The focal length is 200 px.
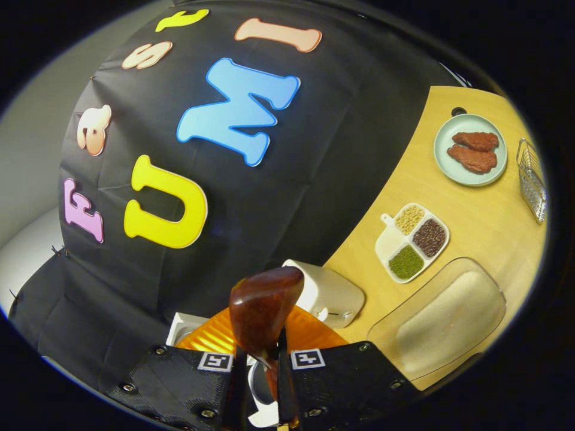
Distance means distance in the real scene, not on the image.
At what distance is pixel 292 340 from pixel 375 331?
1.187 ft

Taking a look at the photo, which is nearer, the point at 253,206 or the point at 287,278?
the point at 287,278

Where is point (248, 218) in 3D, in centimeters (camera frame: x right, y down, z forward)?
(-11.9, 0.9, 58.6)

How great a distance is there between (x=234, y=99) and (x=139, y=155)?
368 millimetres

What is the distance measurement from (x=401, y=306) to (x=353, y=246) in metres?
0.266

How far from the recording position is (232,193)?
553 mm

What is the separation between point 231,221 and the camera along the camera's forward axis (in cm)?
58.2

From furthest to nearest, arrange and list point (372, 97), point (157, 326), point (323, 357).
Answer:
point (157, 326), point (372, 97), point (323, 357)

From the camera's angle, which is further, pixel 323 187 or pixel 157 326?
pixel 157 326

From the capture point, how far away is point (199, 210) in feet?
1.798

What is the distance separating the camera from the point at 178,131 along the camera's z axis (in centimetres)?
45.6

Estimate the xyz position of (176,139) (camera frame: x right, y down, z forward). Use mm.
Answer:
(-321, -266, 464)

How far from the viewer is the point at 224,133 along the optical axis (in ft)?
1.594

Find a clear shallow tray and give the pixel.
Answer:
(438, 317)

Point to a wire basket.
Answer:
(532,179)

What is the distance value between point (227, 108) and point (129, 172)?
1.323ft

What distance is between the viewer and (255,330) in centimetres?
7.0

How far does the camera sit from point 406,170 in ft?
1.451

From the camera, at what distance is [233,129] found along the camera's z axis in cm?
48.6
